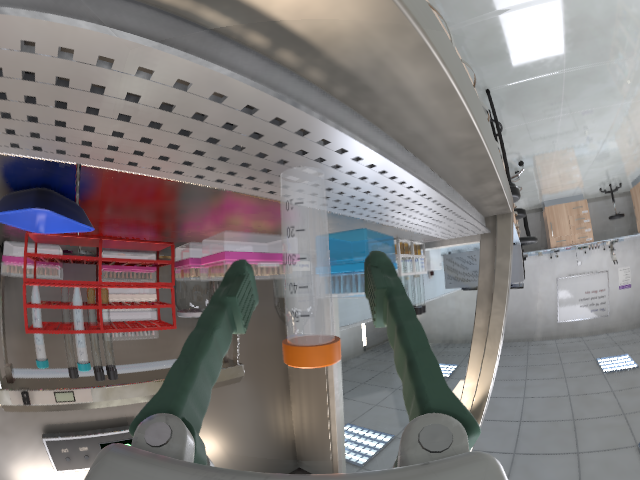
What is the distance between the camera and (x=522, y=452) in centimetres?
144.8

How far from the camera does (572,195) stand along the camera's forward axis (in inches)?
138.90

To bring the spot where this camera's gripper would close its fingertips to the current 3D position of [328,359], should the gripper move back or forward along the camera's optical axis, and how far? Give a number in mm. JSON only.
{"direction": "back", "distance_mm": 27}

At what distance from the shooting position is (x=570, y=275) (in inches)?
155.15

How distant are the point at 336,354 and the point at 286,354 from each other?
0.03 metres

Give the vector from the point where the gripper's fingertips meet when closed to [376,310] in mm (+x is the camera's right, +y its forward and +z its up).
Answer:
(35, -36, -11)

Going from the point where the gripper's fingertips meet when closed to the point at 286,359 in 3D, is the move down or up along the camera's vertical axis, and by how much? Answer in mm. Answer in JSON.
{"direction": "down", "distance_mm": 44}

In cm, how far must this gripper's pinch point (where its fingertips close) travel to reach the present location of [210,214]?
13.9

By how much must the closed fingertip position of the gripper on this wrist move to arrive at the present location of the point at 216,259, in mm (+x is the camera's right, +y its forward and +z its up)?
(-127, 172, 0)

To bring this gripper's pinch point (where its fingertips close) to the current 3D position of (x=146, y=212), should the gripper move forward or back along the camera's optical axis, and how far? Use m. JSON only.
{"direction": "forward", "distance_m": 0.053}

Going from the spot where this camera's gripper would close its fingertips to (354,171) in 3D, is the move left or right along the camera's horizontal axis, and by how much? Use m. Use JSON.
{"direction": "right", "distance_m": 0.029}

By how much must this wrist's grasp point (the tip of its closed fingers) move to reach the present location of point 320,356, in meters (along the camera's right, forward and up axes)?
(0.007, -0.029, -0.039)

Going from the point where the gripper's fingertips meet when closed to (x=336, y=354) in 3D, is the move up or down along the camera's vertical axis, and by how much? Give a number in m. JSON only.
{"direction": "down", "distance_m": 0.040}

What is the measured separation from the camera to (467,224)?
39.7cm

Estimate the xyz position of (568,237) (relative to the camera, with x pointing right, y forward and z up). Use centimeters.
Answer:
(433.1, 355.2, 4.4)

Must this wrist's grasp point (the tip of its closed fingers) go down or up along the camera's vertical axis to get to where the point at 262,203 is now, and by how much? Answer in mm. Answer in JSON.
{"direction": "up", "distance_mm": 57}

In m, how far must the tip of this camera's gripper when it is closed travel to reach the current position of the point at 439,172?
0.18

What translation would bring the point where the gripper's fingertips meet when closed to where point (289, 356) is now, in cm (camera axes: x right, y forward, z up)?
(-1.1, -2.5, -4.1)
